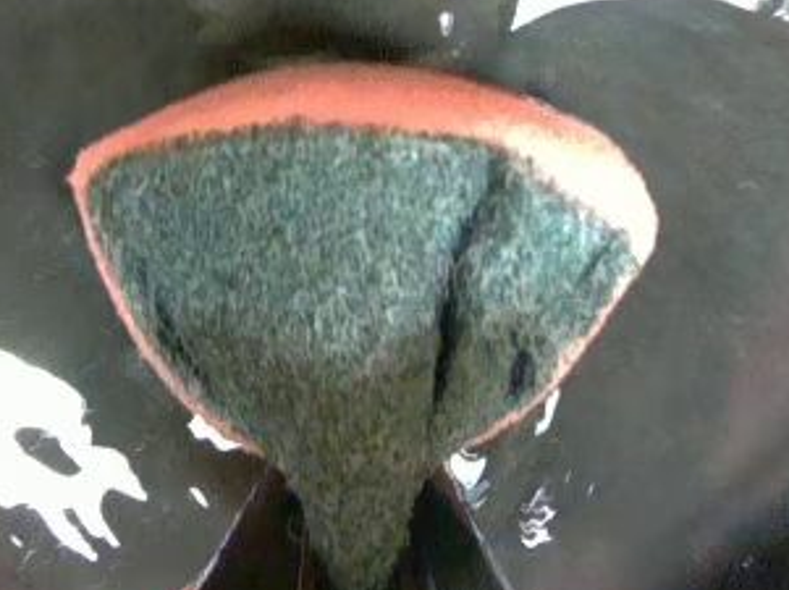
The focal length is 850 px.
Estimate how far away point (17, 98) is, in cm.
10.3
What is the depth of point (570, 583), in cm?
13.1
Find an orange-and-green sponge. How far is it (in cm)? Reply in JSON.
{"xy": [352, 310], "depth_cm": 7.6}
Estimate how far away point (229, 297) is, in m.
0.078
